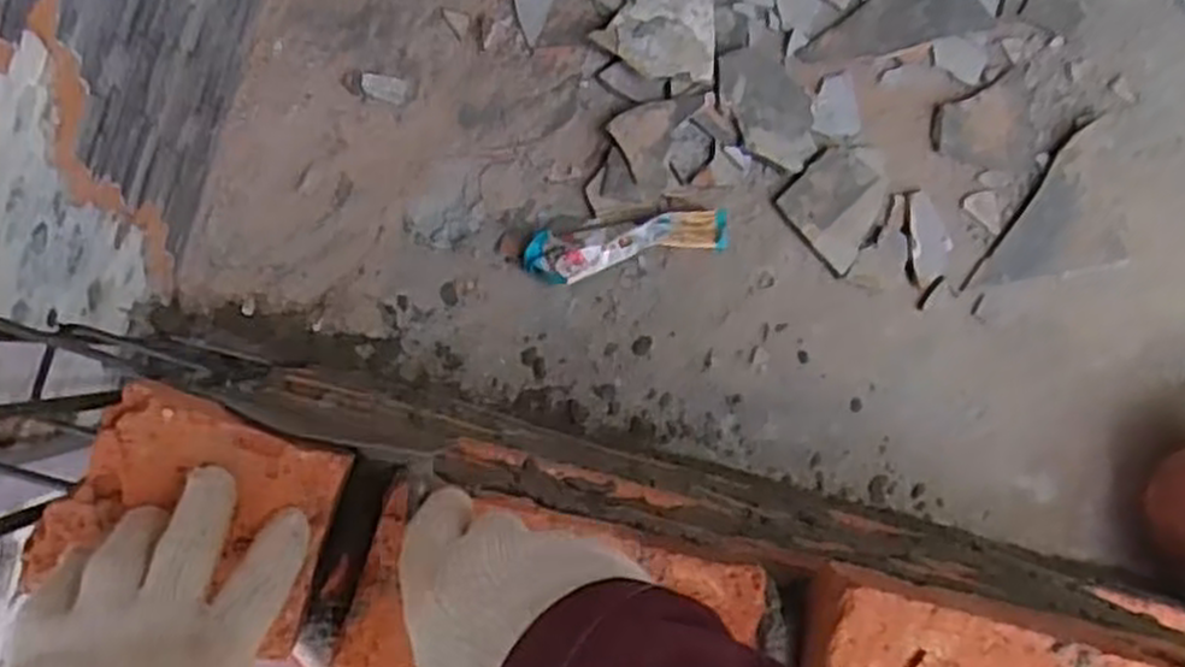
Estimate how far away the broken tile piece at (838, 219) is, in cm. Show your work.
Edges: (881, 158), (802, 237)
Physical size ≈ 13.4 cm
Apparent size = √((881 − 802)² + (237 − 158)²) = 112 px
Focal length ≈ 950 px
Depth = focal length × physical size / apparent size = 950 × 13.4 / 112 = 113.7 cm
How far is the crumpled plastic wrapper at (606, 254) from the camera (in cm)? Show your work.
Edges: (519, 260), (727, 233)
Physical size ≈ 23.8 cm
Apparent size = √((727 − 519)² + (260 − 233)²) = 210 px
Depth = focal length × physical size / apparent size = 950 × 23.8 / 210 = 107.7 cm
